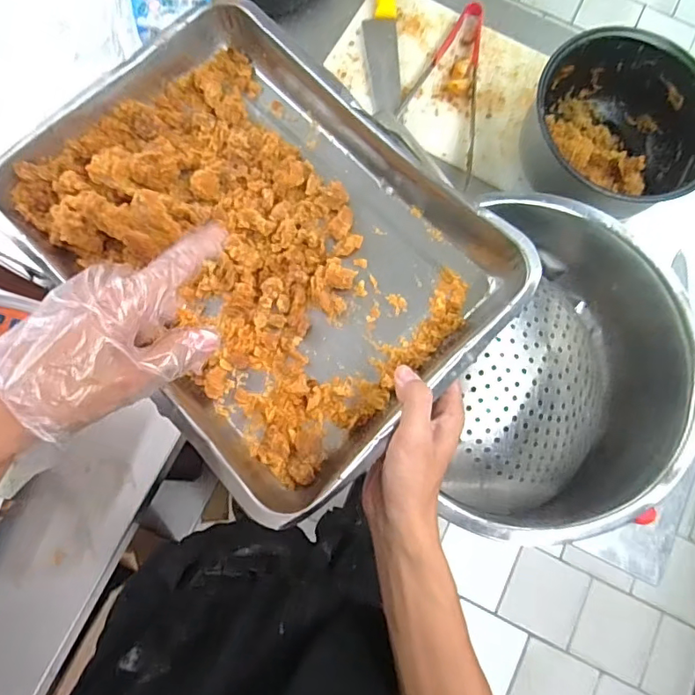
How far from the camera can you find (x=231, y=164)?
460 millimetres

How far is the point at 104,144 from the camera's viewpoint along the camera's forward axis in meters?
0.45

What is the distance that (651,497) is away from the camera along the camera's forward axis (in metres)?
0.53

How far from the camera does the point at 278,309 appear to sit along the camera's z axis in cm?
43.0

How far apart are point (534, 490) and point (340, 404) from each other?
259 millimetres

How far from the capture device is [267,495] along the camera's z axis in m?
0.39

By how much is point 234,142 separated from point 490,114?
46.4 centimetres

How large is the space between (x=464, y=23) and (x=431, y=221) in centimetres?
52.9

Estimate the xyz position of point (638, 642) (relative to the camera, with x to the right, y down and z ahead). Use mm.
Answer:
(763, 772, 1393)

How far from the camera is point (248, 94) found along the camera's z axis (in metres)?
0.48

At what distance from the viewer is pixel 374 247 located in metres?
0.45

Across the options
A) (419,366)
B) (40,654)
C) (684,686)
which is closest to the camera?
(419,366)

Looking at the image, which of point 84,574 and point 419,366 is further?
point 84,574

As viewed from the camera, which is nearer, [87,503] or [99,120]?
[99,120]

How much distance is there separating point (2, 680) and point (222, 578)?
1.203ft

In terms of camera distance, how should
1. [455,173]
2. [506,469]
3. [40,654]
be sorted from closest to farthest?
[506,469]
[40,654]
[455,173]

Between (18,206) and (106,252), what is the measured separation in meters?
0.08

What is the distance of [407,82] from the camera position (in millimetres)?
759

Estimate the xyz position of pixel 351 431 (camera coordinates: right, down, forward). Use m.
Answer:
(0.003, 0.065, 0.410)

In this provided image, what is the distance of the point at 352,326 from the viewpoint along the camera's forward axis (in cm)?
43.0

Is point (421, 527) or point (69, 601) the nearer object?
point (421, 527)

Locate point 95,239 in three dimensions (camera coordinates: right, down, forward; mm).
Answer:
(-211, -91, 439)

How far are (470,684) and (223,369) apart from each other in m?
0.29
